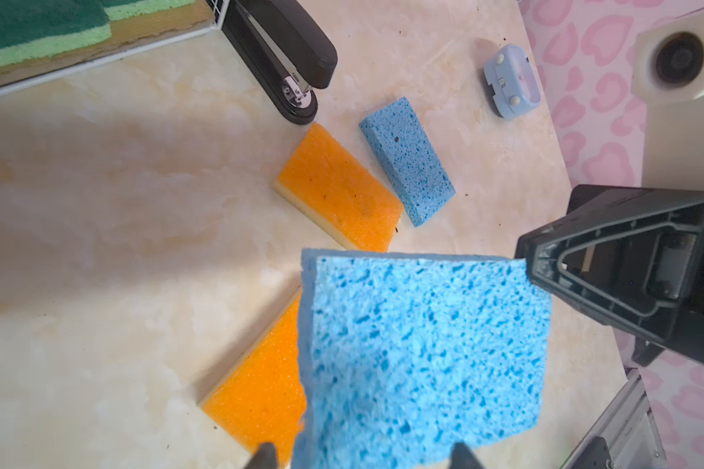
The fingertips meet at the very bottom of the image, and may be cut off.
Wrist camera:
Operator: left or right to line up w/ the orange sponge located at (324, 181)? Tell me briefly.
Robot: The orange sponge located at (324, 181)? left.
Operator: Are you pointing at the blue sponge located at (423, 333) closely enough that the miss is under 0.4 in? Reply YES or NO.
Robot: NO
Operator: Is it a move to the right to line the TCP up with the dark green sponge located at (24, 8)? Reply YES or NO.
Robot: NO
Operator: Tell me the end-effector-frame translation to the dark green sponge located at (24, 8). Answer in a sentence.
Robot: Go 7 in left, 5 in up and 7 in forward.
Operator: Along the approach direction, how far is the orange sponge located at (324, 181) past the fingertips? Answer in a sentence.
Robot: That'd be 9 in.
